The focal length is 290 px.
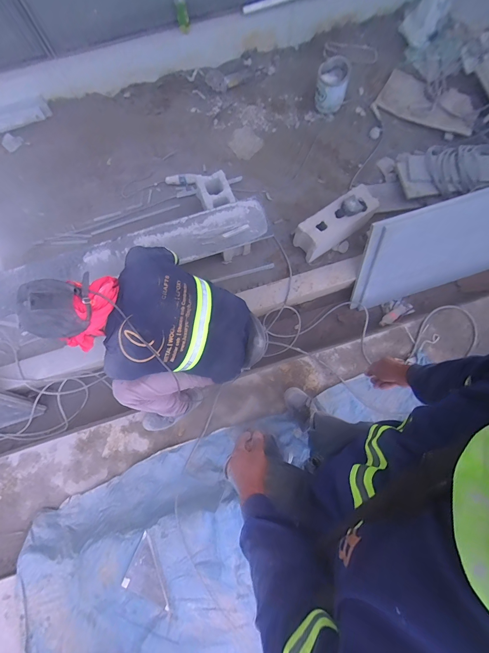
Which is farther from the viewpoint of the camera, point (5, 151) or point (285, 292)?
point (5, 151)

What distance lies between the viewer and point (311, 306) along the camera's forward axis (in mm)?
1638

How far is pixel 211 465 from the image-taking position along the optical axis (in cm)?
133.9

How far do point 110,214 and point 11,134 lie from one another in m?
0.798

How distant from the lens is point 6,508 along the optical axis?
4.355 feet

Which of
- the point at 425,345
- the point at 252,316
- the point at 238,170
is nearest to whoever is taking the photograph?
the point at 252,316

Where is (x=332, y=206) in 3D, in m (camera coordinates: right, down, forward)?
(0.414, -0.564, 1.375)

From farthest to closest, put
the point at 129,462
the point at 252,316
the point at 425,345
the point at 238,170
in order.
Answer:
the point at 238,170 > the point at 425,345 > the point at 129,462 > the point at 252,316

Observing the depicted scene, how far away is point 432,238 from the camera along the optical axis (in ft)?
4.564

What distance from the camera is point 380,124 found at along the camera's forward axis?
1701mm

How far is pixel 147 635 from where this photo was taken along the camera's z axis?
3.718 feet

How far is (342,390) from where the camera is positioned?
4.700ft

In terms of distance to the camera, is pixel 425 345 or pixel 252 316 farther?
pixel 425 345

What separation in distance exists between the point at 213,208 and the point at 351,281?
0.781 m

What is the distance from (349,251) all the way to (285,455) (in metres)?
1.041

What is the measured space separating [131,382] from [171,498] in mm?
650

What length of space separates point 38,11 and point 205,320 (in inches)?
69.06

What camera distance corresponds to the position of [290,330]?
5.422 feet

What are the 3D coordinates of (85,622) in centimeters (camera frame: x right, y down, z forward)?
(-61.9, 115.4, 114.1)

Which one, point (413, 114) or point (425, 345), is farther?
point (413, 114)

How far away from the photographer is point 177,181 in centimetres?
158.4

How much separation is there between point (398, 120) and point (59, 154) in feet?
6.482

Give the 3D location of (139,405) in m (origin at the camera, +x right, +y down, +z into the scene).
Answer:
(-0.369, 0.278, 1.023)
